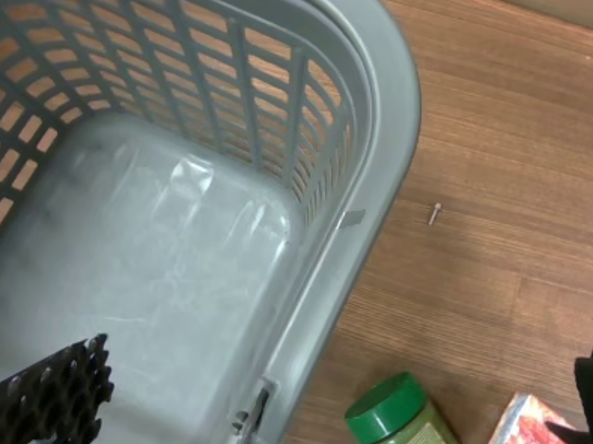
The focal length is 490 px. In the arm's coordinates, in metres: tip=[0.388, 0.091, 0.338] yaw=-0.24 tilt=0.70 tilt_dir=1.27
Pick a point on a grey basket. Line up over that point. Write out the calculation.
Grey basket: at (45, 26)
Where the gripper would land: (328, 350)
Error right in the image ~ -0.187 m
Error up in the image ~ 0.197 m
Image right, in the arm's axes = (cos(yaw), sin(yaw)) = (cos(-0.24), sin(-0.24)) = (0.971, -0.238)
Image up, in the arm's axes = (-sin(yaw), cos(yaw)) = (0.238, 0.971)
Move = error right * image right + error up * image up = -0.187 * (0.971, -0.238) + 0.197 * (0.238, 0.971) = (-0.135, 0.236) m
Target = tip + move = (0.388, 0.091) + (-0.135, 0.236) = (0.253, 0.327) m
Distance to move = sqrt((-0.135)**2 + 0.236**2) = 0.272 m
Lined up before moving (within 0.02 m)? 0.272 >= 0.02, so no
